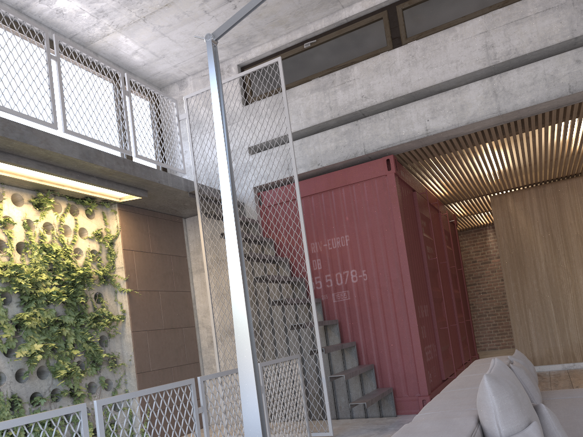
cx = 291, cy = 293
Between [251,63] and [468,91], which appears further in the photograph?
[251,63]

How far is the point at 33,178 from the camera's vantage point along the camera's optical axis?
4.92 metres

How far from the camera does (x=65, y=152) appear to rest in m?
4.49

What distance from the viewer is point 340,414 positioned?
6168 mm

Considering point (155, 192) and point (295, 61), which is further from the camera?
point (295, 61)

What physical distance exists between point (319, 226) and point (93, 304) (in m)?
2.90

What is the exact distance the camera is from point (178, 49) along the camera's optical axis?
6.58 meters

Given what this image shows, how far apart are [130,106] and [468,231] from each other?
9.95 meters

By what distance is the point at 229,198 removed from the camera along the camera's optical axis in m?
2.35

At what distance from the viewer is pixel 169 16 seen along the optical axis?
5902 millimetres

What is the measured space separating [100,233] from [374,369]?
363 cm

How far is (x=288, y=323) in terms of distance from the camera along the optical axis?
6500 mm

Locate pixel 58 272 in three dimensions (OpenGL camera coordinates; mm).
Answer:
(-2471, 228, -5303)

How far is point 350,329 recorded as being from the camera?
6.24 meters

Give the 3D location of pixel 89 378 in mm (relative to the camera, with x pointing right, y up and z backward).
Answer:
(-2247, -944, -5543)

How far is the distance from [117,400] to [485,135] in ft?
16.9

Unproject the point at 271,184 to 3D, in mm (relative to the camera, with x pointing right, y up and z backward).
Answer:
(-264, 1476, -6718)

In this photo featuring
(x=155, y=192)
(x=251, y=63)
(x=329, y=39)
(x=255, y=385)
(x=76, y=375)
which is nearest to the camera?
(x=255, y=385)

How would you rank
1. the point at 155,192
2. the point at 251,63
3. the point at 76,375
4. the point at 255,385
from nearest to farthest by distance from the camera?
the point at 255,385 → the point at 76,375 → the point at 155,192 → the point at 251,63

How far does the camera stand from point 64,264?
213 inches

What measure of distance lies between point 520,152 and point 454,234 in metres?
2.57

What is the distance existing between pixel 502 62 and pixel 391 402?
3.96 meters

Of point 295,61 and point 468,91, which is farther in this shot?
point 295,61
